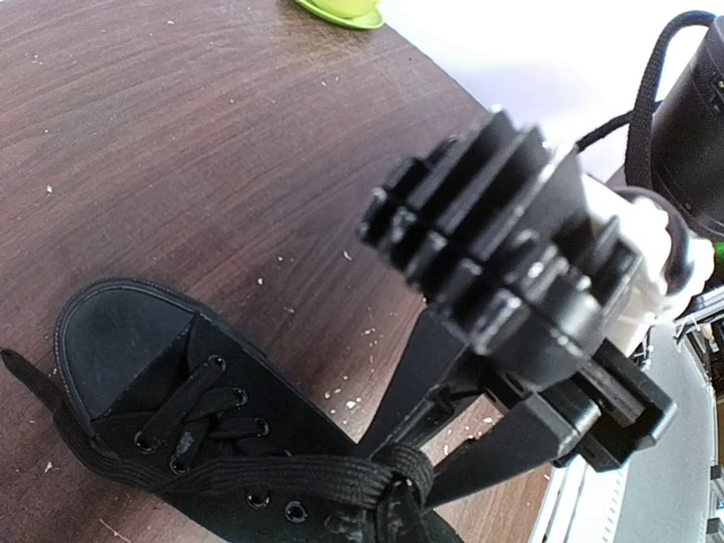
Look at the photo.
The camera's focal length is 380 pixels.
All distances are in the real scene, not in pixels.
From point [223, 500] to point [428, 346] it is 10cm.
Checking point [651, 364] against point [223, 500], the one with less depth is point [223, 500].
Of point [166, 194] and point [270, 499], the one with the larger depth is point [166, 194].
